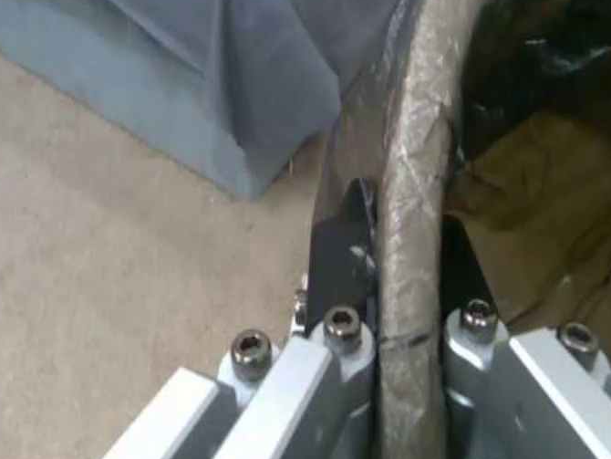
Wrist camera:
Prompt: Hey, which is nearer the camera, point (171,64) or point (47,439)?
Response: point (47,439)

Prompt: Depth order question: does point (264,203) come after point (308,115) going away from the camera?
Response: Yes.

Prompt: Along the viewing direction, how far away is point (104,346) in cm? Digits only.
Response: 52.3

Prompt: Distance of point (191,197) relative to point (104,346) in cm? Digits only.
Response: 19.4

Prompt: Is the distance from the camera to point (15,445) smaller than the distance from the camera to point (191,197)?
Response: Yes.

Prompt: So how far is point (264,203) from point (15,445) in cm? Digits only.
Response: 34.8

